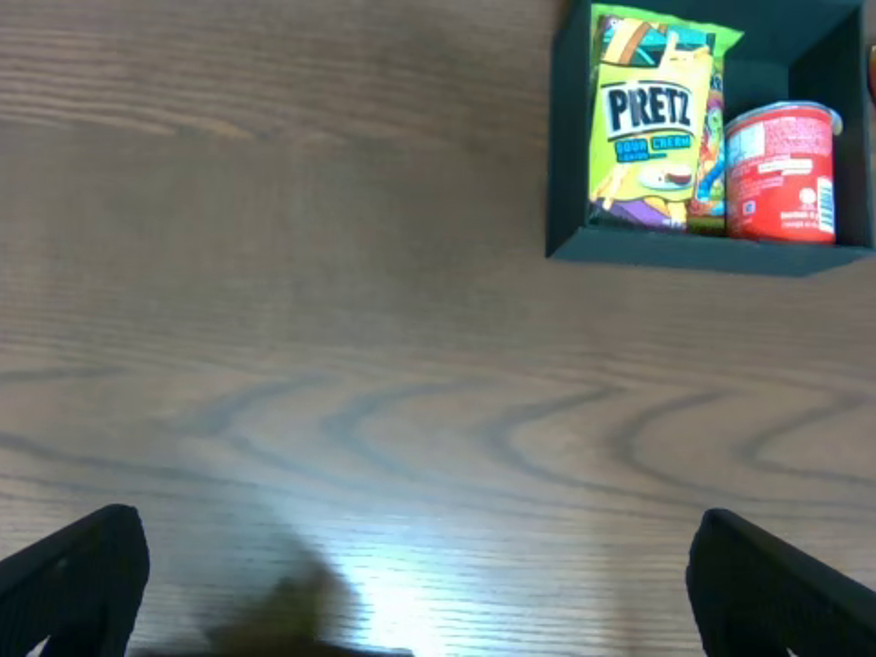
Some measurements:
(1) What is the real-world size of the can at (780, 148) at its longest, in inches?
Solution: 3.8 in
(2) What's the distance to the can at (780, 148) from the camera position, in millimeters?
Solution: 403 mm
